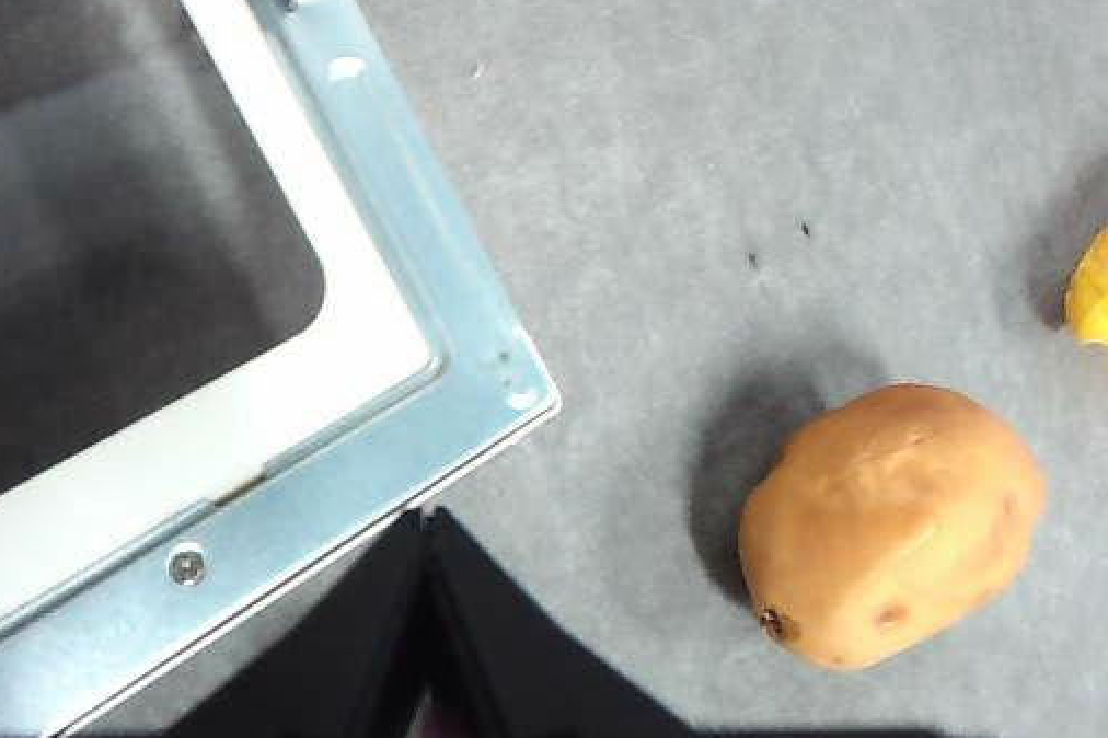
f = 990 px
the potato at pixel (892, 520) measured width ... 86 millimetres
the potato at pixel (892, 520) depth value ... 252 millimetres
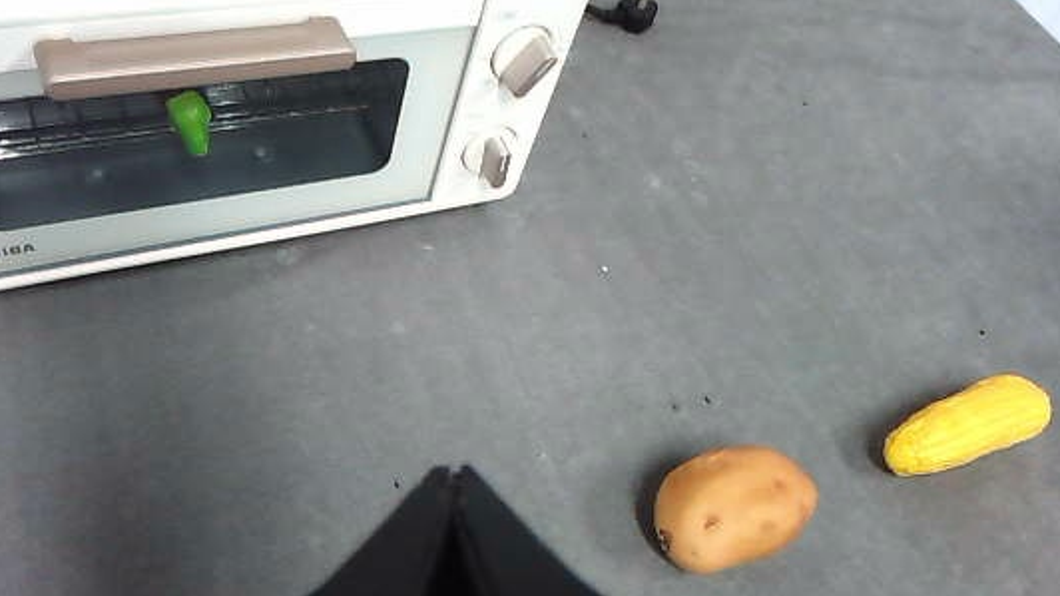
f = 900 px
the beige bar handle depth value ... 374 millimetres
